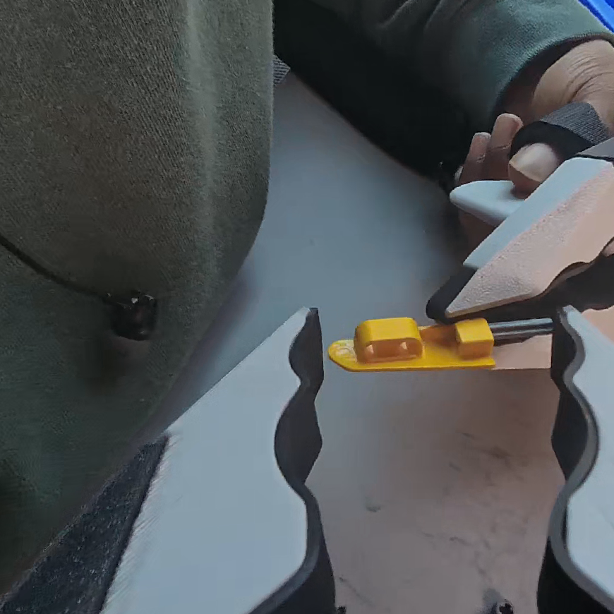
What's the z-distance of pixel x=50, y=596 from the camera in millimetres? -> approximately 73 mm
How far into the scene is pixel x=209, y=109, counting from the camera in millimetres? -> approximately 202 mm
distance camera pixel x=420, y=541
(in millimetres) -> approximately 185 mm
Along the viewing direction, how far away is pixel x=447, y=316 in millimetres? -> approximately 134 mm
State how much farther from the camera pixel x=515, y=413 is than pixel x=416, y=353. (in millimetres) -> approximately 87 mm
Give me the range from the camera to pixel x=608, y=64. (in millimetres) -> approximately 229 mm
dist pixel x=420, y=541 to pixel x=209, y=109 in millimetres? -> approximately 158 mm
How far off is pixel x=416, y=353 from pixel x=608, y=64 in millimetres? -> approximately 180 mm
